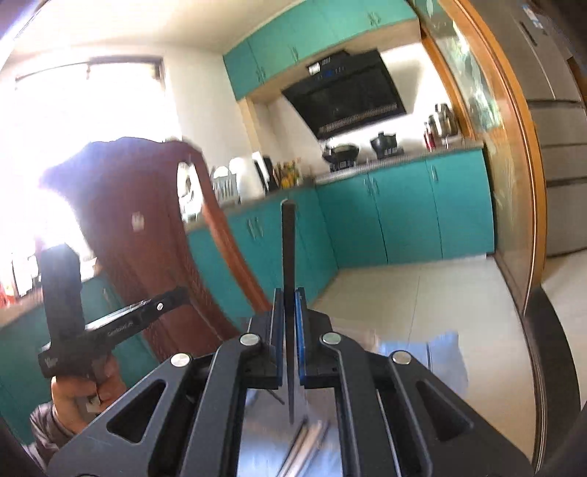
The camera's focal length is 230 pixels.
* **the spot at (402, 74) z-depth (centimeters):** 136.2
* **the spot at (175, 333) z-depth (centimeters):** 33.4
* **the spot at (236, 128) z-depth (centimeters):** 177.0
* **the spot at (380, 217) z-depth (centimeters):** 146.4
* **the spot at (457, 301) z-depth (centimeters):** 92.2
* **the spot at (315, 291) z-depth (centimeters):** 148.5
